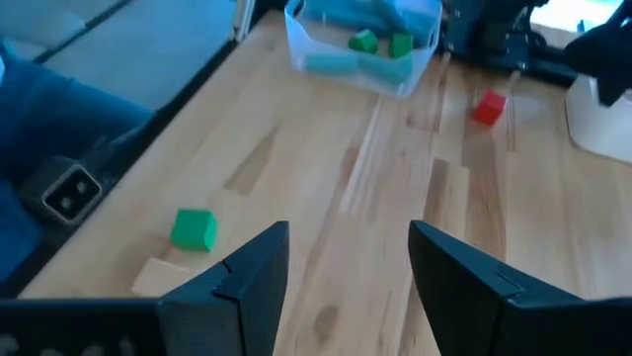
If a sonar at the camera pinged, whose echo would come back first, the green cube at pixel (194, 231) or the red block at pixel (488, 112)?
the green cube
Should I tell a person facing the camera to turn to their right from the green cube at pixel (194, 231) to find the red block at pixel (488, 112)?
no
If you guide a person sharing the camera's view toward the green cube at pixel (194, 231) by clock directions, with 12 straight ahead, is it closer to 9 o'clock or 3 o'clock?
9 o'clock
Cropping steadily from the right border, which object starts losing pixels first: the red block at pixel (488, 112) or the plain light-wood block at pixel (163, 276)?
the red block
